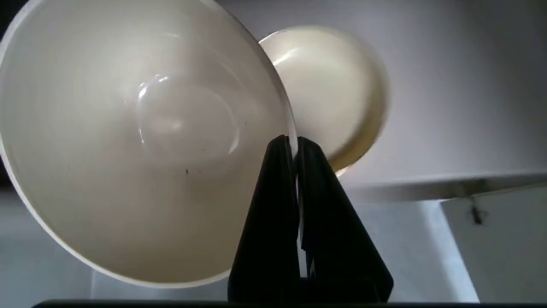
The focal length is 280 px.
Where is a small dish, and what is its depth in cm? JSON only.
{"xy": [333, 81], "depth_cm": 27.0}
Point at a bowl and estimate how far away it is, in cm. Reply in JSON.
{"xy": [170, 121], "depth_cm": 18.1}
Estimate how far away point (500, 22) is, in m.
0.243
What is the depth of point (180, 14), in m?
0.138
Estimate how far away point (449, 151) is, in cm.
23.0
